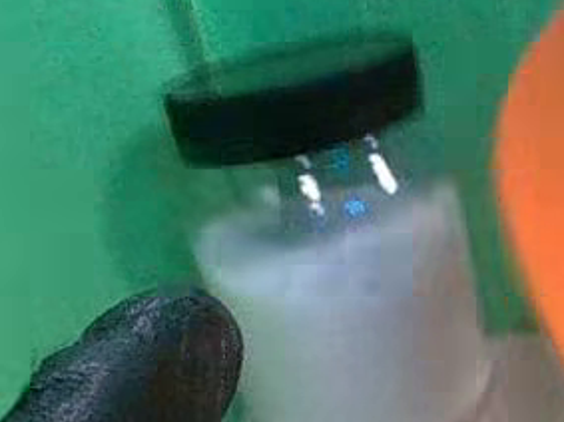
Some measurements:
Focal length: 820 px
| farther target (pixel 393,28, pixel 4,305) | Pixel 393,28 |
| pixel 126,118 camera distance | 359 mm |
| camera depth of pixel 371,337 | 312 mm |
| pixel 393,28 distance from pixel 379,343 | 147 mm |
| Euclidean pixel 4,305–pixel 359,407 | 133 mm |
